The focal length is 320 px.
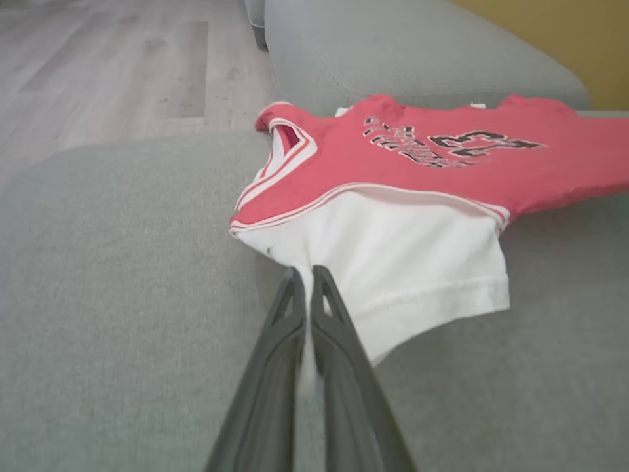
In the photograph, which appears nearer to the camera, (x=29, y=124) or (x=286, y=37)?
(x=286, y=37)

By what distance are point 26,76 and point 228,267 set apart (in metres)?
1.693

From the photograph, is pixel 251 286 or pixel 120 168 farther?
pixel 120 168

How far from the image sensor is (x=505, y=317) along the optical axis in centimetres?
20.5

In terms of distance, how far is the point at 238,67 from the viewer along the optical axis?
143.0 centimetres

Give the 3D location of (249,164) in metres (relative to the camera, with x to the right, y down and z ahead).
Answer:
(-0.063, -0.069, 0.312)

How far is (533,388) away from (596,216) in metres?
0.183

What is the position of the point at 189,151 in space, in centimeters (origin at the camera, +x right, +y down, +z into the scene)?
(-13.0, -8.8, 33.2)

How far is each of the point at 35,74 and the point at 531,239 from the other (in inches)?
71.80

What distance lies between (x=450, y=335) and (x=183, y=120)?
1130mm

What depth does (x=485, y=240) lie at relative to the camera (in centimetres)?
16.9

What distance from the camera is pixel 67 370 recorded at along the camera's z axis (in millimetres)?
171

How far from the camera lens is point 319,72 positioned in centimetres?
62.3

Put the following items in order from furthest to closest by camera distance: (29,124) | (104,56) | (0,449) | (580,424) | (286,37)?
(104,56), (29,124), (286,37), (580,424), (0,449)

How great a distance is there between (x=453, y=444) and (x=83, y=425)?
19.0 cm

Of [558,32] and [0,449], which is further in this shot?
[558,32]

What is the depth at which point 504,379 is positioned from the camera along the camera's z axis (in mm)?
180

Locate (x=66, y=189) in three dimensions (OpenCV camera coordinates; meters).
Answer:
(-0.229, -0.044, 0.287)

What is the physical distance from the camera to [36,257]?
228mm

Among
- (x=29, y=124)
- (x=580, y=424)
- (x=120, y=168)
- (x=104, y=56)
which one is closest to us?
(x=580, y=424)

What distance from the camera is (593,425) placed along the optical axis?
16.8cm

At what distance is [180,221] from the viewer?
0.252 metres
